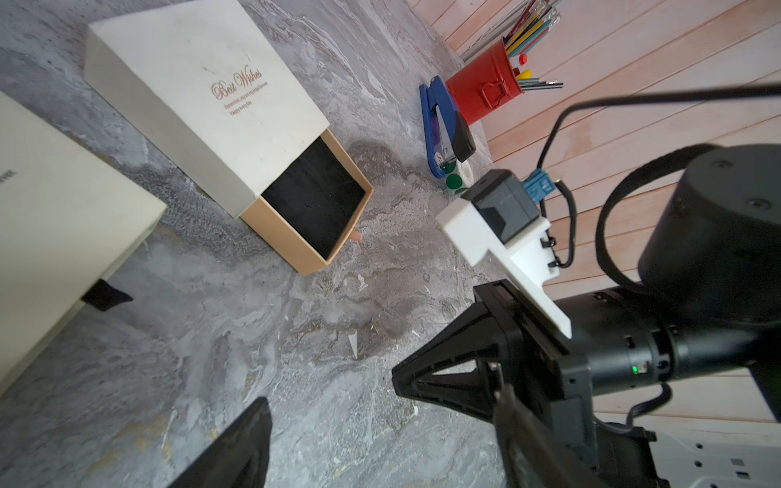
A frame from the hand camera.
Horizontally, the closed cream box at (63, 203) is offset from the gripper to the left.
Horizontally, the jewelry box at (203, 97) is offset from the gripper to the left.
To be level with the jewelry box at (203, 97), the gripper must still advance 9.9 centimetres.
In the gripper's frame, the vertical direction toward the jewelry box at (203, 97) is up.
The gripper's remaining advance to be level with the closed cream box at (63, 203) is 3.1 centimetres.
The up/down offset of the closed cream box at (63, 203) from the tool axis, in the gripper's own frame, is 5.8 centimetres up.
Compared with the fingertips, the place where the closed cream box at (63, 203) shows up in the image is higher.
